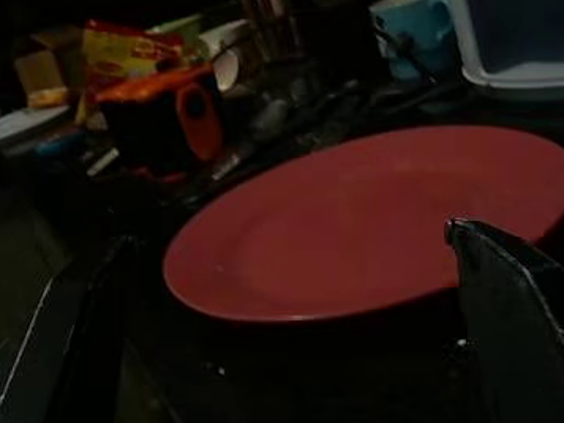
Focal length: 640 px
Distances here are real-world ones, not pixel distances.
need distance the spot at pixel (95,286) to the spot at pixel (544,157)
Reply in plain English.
The direct distance between the spot at pixel (95,286) and the spot at pixel (544,157) works out to 31.0 centimeters.
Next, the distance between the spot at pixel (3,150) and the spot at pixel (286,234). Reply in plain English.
The 3D distance between the spot at pixel (3,150) and the spot at pixel (286,234) comes to 94.1 centimeters.
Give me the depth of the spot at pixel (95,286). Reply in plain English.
Relative to the camera, the spot at pixel (95,286) sits at a depth of 8.9 centimeters.
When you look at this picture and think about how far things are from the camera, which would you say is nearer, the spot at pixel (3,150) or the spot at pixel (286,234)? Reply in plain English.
Looking at the spot at pixel (3,150) and the spot at pixel (286,234), the camera sits closer to the spot at pixel (286,234).
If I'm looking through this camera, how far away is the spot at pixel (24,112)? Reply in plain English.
The estimated depth of the spot at pixel (24,112) from the camera is 132.2 centimeters.
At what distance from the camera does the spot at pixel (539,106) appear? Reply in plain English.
The spot at pixel (539,106) is at a depth of 47.8 centimeters.
